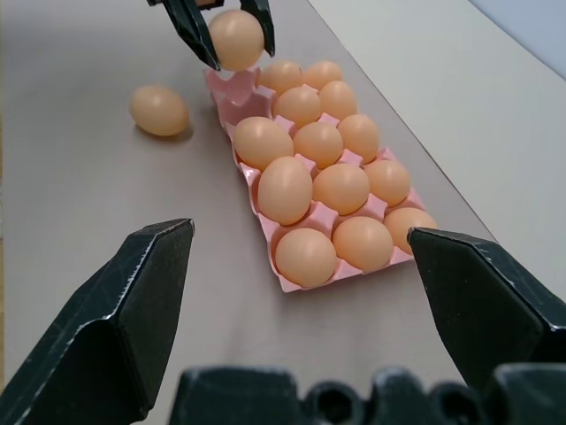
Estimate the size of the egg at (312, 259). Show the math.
Physical size ~ 3.9 cm
Opposite edges: (278, 243), (333, 270)
Size in the image = sqrt((333 - 278)**2 + (270 - 243)**2) = 61 px
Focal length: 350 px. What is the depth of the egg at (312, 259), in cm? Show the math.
Depth = focal length * physical size / size in the image = 350 * 3.9 / 61 = 22.4 cm
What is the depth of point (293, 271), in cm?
22.0
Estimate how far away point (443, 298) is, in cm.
8.5
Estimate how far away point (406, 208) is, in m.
0.27
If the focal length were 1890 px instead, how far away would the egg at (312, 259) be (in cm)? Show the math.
Depth = focal length * physical size / size in the image = 1890 * 3.9 / 61 = 120.8 cm
